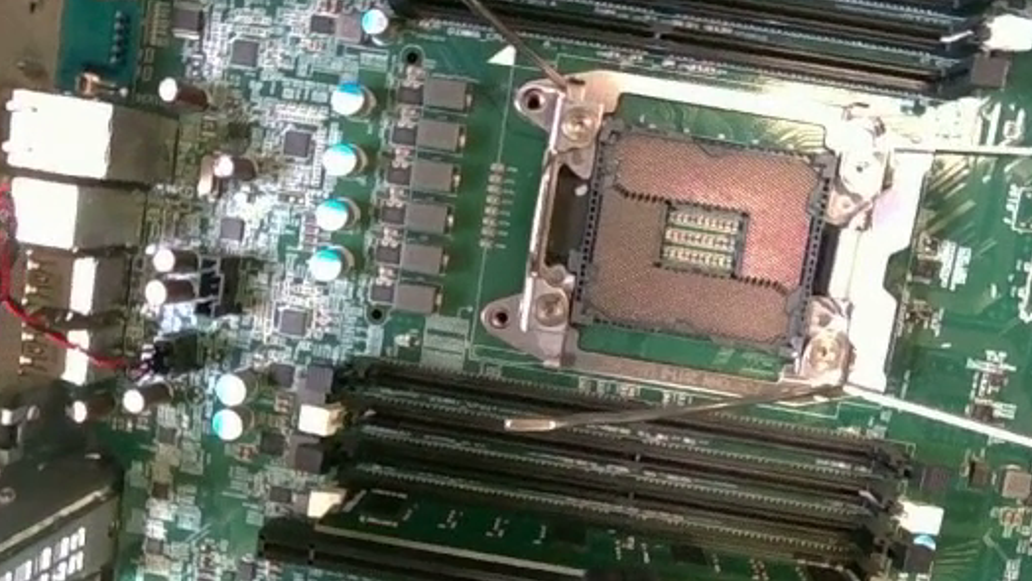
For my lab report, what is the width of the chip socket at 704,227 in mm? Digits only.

58

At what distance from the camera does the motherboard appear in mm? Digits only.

192

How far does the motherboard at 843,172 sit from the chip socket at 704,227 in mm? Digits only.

37

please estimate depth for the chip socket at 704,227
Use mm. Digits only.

197

